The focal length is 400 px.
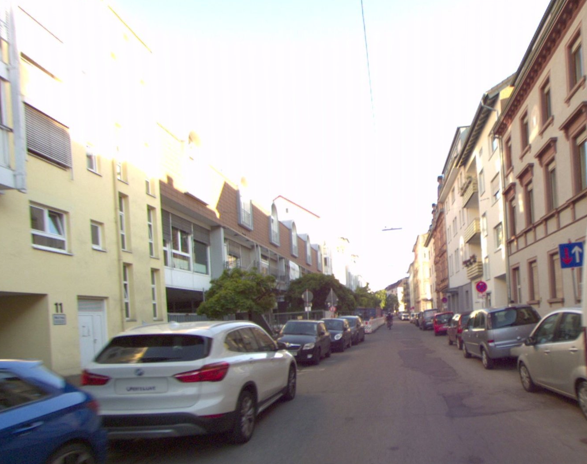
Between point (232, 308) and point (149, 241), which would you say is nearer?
point (232, 308)

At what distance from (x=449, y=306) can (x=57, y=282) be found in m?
33.8

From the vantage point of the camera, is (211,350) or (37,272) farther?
(37,272)

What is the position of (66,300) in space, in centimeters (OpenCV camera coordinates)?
(-711, 240, 1515)

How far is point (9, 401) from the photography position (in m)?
3.49

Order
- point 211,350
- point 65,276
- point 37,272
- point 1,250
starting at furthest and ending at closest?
1. point 65,276
2. point 37,272
3. point 1,250
4. point 211,350

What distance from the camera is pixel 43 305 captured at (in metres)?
14.4

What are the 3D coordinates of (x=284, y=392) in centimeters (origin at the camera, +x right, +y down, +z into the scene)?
(-16, 292, 725)

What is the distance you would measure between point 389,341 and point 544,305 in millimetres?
10151

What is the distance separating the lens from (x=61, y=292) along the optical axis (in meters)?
15.0

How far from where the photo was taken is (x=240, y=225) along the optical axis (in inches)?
1221

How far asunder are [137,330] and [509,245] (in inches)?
687

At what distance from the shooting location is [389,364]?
12.1 m

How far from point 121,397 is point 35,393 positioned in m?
1.00

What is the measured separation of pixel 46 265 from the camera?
14.7m

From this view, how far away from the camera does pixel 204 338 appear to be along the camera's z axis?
5.43 metres

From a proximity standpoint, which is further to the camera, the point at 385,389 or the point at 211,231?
the point at 211,231

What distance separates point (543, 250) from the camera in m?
14.4

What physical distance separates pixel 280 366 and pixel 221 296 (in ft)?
33.8

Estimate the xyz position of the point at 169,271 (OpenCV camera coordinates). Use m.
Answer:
(-6.08, 2.22, 23.14)

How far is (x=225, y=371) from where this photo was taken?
515 cm

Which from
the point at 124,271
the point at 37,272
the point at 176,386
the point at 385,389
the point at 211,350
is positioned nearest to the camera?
the point at 176,386

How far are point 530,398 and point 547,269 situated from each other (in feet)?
32.5
